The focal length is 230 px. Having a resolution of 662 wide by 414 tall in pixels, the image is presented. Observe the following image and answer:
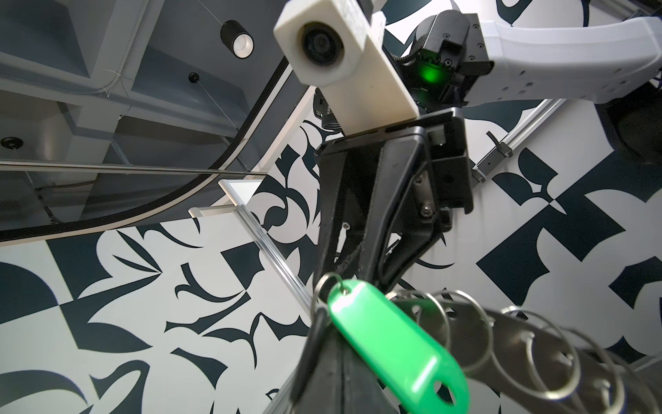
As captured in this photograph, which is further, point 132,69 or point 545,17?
point 132,69

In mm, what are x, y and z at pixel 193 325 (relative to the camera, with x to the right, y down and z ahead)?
(-328, 268, 517)

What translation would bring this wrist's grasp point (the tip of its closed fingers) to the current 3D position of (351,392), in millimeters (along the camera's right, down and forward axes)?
(4, -4, -35)

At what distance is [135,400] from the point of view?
385 millimetres

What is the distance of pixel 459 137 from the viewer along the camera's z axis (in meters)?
0.134

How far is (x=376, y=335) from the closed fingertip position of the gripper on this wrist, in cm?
2.9

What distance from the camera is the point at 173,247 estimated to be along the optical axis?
60.8 centimetres

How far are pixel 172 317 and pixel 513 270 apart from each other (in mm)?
796

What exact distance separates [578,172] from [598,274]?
215 mm

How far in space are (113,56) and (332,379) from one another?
2.311m

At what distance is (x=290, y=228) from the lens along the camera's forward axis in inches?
31.77

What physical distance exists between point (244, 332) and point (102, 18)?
6.704ft

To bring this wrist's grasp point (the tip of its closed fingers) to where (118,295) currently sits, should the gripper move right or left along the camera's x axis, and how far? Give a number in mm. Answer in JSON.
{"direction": "left", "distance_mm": 441}

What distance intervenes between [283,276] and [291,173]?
13.15 inches

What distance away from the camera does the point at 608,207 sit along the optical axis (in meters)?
0.497

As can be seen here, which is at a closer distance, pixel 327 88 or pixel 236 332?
pixel 327 88

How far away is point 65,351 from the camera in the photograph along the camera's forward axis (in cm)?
37.0

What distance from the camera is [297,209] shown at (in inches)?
31.16

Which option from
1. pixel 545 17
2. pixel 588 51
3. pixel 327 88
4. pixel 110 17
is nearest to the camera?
pixel 327 88

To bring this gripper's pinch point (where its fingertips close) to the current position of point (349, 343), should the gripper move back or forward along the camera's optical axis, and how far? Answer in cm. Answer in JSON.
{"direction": "back", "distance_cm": 1.8}

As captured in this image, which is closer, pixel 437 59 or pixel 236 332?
pixel 437 59

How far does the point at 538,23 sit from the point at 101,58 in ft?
7.505

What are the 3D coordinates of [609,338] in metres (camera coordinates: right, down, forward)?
(0.594, 0.291, 0.507)

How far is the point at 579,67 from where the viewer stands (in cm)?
23.6

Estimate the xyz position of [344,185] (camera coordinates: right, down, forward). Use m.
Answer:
(0.003, -0.007, 0.140)

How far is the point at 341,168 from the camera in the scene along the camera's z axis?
0.461 ft

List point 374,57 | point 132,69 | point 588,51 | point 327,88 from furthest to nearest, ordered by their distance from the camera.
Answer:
1. point 132,69
2. point 588,51
3. point 327,88
4. point 374,57
